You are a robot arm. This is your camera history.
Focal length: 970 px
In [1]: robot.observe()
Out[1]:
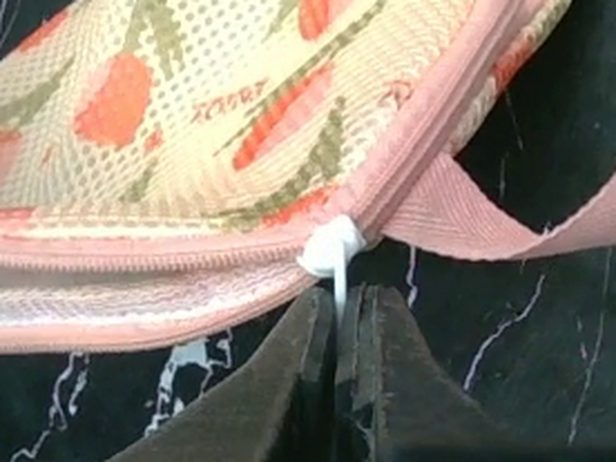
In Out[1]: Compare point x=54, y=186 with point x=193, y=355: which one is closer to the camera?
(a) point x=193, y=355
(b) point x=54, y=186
(b) point x=54, y=186
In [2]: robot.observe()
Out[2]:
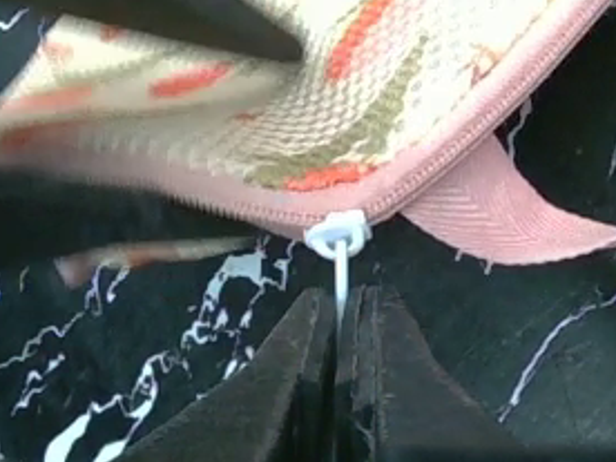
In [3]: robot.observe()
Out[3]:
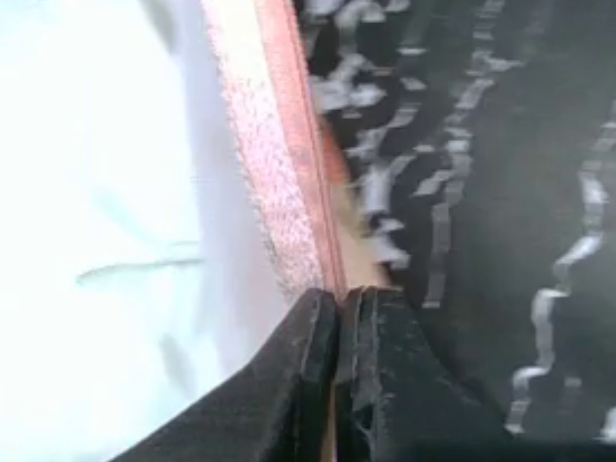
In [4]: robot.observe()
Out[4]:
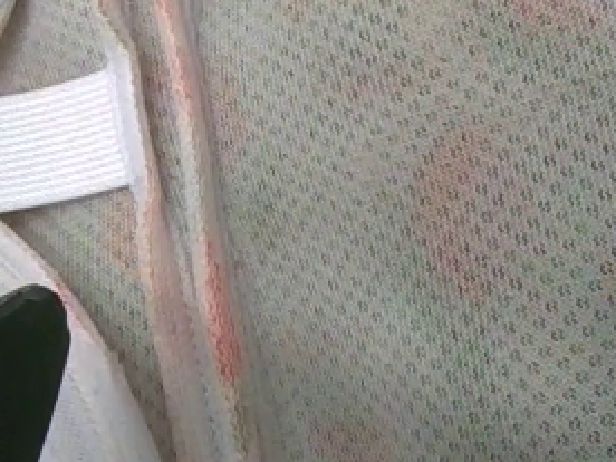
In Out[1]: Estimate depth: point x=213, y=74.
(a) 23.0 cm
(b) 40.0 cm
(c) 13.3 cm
(a) 23.0 cm
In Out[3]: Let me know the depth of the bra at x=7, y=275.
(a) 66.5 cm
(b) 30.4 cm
(b) 30.4 cm
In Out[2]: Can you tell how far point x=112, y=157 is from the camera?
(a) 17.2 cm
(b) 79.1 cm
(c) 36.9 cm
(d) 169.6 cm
(a) 17.2 cm
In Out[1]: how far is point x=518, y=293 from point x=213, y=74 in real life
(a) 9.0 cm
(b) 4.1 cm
(a) 9.0 cm
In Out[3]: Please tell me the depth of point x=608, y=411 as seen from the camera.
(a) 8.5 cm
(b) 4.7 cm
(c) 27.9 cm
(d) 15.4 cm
(c) 27.9 cm
